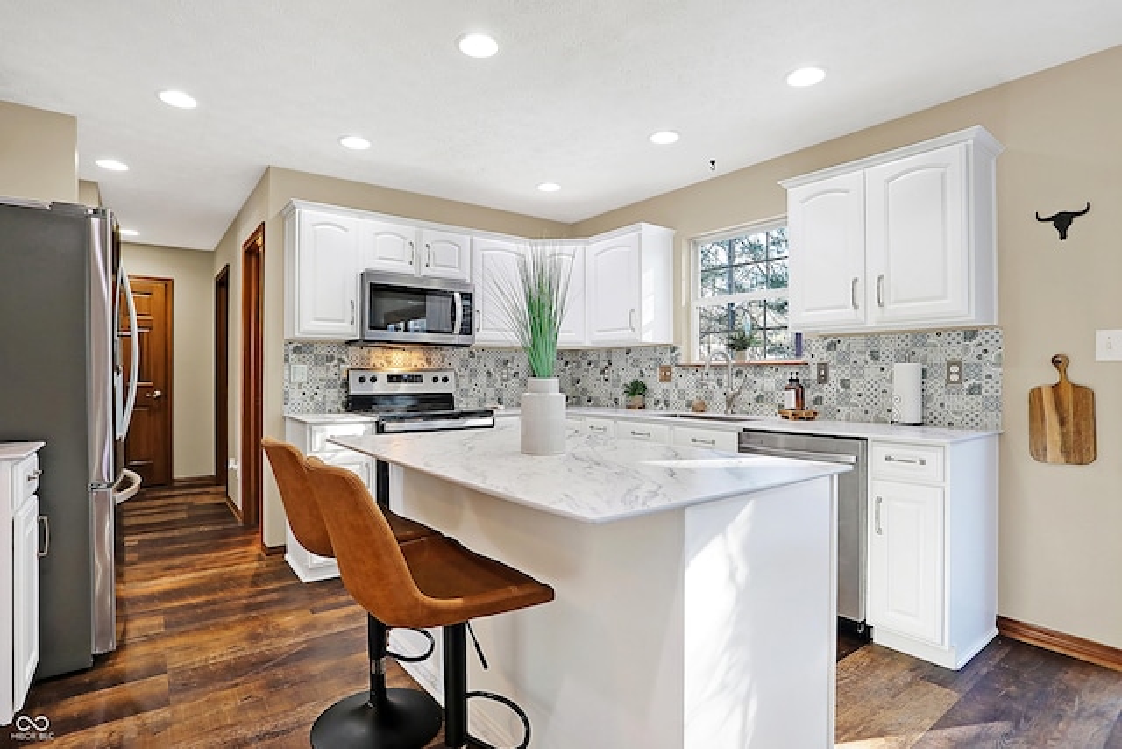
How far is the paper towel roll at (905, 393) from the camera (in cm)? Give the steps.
Edge pixels: (907, 362), (907, 425)
True span: about 29.9 cm
Span in pixels = 425 - 362 = 63 px
Focal length: about 630 px
Depth = focal length * true span / span in pixels = 630 * 29.9 / 63 = 299.0 cm
